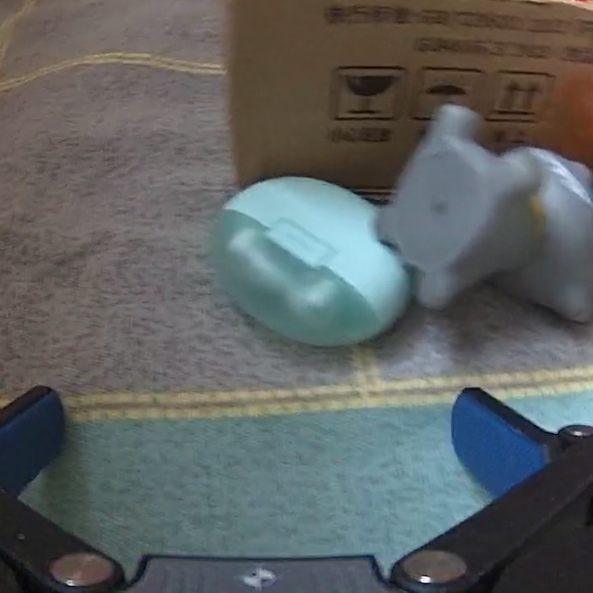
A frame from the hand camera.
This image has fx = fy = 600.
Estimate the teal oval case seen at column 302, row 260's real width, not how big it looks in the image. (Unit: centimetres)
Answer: About 4.4 cm
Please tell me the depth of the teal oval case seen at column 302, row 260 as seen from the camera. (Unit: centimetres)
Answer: About 15.6 cm
